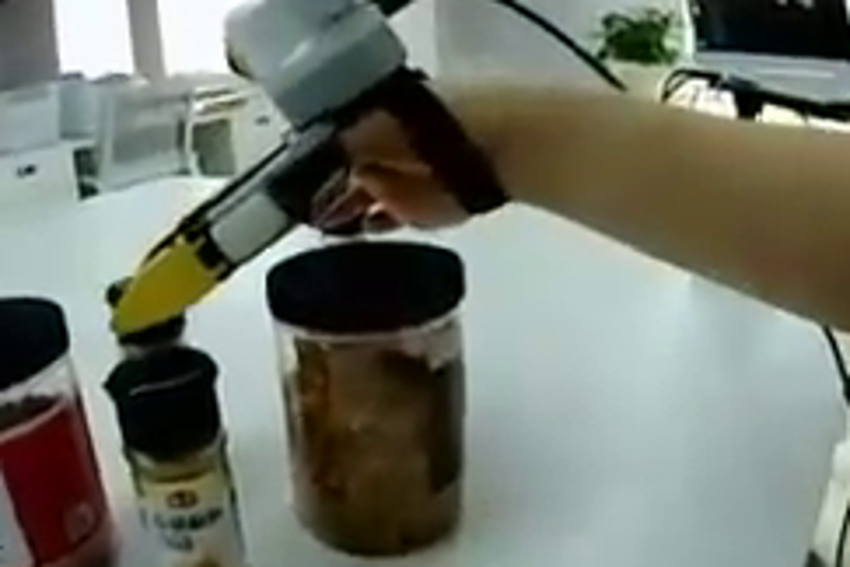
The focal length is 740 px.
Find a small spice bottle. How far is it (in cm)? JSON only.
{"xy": [166, 390], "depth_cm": 25.2}
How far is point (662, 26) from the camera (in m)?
2.565
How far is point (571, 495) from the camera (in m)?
0.346
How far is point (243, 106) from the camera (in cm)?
328.5
